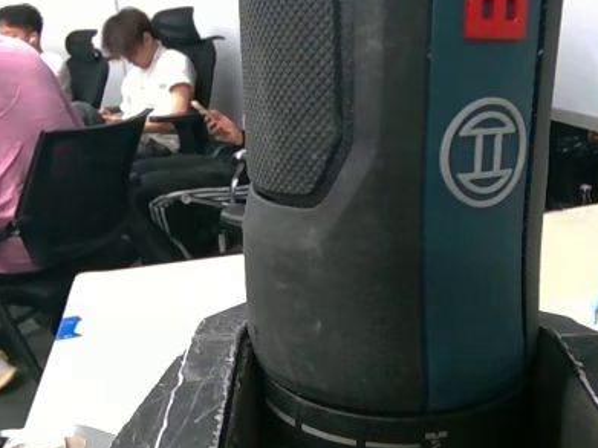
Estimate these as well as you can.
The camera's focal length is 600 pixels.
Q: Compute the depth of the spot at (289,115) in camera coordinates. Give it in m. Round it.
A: 0.06 m
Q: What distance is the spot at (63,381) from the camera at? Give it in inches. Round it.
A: 18 in
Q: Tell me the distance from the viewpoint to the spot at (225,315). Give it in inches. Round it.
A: 3 in
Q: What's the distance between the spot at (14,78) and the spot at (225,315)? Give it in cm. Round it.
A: 157 cm
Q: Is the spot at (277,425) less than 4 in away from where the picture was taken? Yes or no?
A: yes
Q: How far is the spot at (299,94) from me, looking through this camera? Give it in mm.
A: 63 mm
